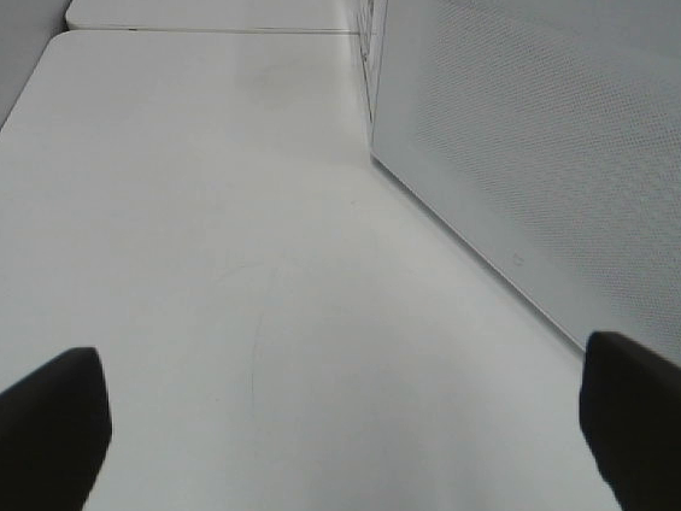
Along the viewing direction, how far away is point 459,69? Approx. 393 mm.
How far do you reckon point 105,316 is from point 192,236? Approx. 89 mm.
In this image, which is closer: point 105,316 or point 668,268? Point 668,268.
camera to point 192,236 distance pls Approx. 470 mm.
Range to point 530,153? Approx. 373 mm.
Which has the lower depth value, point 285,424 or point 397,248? Point 285,424.
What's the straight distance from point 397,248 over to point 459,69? Approx. 146 mm.
